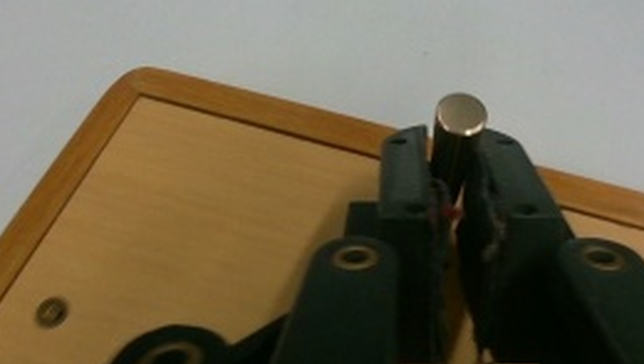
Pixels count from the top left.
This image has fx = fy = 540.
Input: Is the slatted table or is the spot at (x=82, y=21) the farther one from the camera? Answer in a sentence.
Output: I can't tell, because I don't see any slatted table.
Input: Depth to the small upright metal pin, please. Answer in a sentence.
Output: Looking through the camera, the small upright metal pin is about 84 millimetres away.
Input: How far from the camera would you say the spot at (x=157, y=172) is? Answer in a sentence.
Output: The spot at (x=157, y=172) sits 138 millimetres from the camera.
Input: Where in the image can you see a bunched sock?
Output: I can't spot any bunched sock.
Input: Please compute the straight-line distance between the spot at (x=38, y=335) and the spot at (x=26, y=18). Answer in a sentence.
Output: From the spot at (x=38, y=335) to the spot at (x=26, y=18) it is 115 millimetres.
